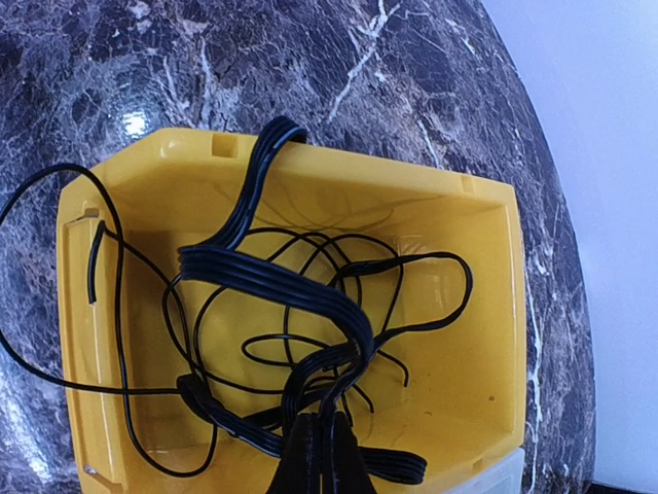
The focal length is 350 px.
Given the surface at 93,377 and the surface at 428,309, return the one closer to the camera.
the surface at 93,377
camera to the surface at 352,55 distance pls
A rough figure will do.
approx. 8 in
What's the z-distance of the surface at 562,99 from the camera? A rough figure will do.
approx. 12 in
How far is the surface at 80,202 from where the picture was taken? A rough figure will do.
approx. 4 in
